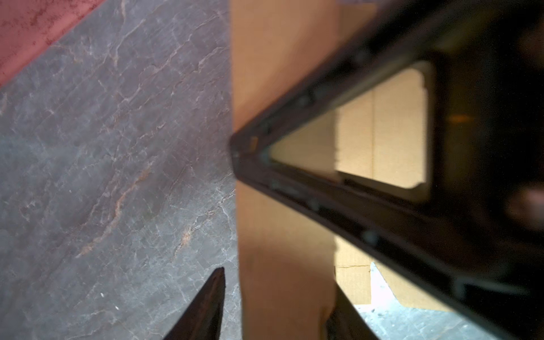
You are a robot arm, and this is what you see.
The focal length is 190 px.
distance camera the spot at pixel column 146, row 47
(Unit: centimeters) A rough figure will do. 27
What's the distance to the spot at pixel column 163, row 156 from the camera position (centimeters)? A rough figure will do. 26
Give the depth of the spot at pixel column 162, row 140 relative to the camera. (Unit: centimeters) A rough figure will do. 26
